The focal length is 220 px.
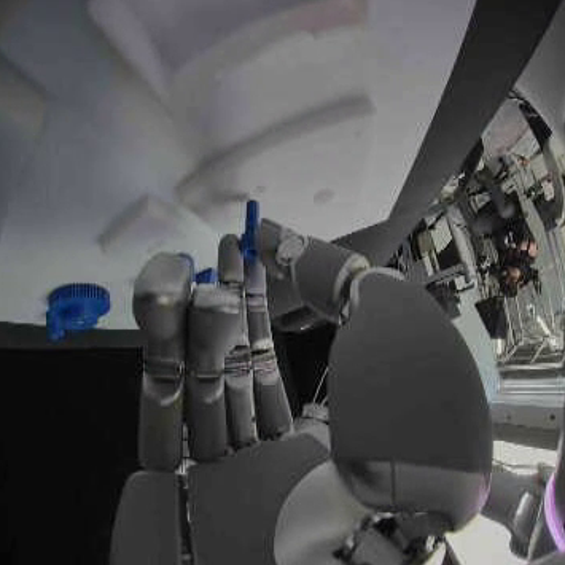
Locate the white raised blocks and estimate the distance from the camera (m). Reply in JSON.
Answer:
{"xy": [261, 131], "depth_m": 0.095}

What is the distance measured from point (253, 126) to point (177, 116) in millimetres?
35

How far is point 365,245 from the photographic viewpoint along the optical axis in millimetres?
314

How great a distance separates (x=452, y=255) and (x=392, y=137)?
60.69 inches

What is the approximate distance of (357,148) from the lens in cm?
11.7

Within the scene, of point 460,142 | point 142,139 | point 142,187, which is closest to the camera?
point 142,139

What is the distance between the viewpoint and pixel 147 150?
0.081 meters

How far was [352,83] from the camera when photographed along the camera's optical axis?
0.268 feet

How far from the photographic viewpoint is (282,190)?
0.134m

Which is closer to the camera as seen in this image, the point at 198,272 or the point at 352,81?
the point at 352,81

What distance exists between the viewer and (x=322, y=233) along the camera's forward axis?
0.725ft

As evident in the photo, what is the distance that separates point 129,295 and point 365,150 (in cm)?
23.5

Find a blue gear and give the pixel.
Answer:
(78, 306)

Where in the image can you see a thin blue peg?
[249, 229]

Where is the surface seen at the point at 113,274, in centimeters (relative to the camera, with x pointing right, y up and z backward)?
(-14.1, 0.9, -14.7)

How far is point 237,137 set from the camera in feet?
0.311

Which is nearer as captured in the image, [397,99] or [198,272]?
[397,99]

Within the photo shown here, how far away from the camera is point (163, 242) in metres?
0.141

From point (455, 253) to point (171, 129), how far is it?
1622 mm

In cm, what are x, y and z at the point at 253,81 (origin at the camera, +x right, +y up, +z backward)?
(-1.2, 6.5, -7.3)
